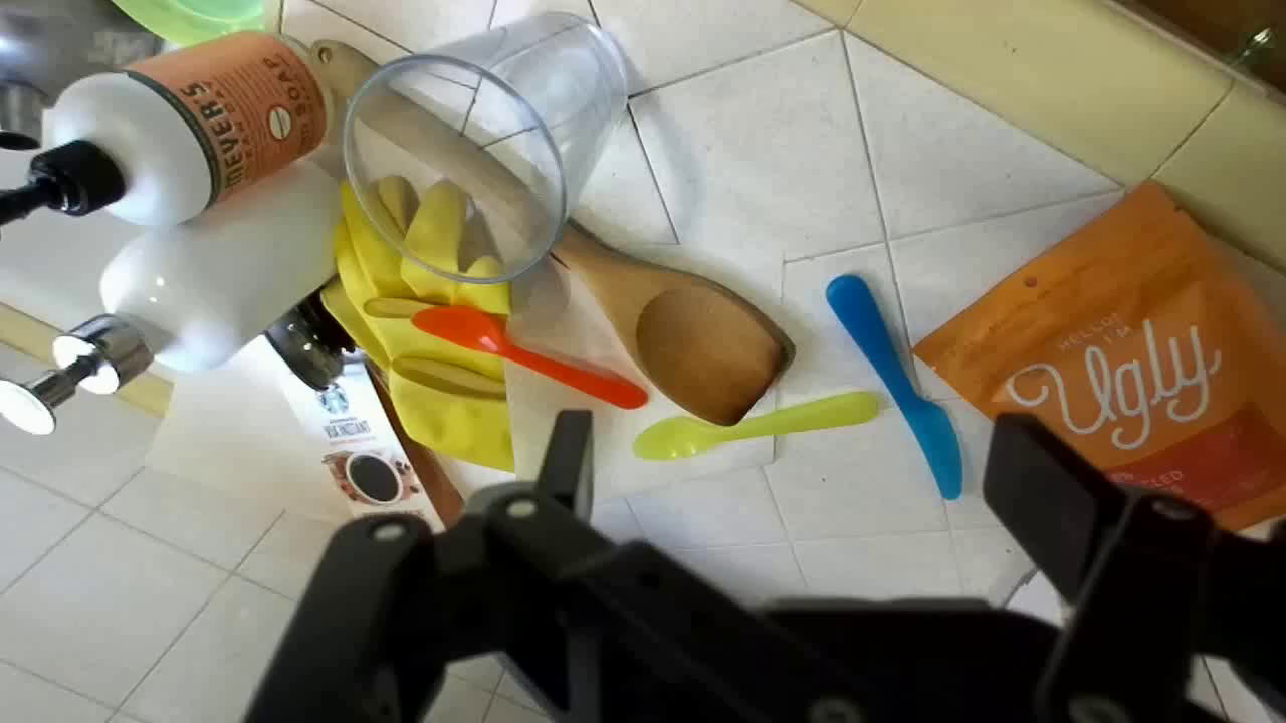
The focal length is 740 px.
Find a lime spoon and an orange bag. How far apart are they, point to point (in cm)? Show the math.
Lime spoon: pixel (765, 421), depth ≈ 46.3 cm
Orange bag: pixel (1136, 373), depth ≈ 36.9 cm
Gap in the image plane ≈ 17.4 cm
Depth gap = 46.3 - 36.9 = 9.4 cm
Straight-line distance = √(gap in the image plane² + depth gap²) = √(17.4² + 9.4²) = 19.8 cm
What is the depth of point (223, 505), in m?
0.605
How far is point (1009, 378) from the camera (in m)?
0.399
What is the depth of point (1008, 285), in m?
0.374
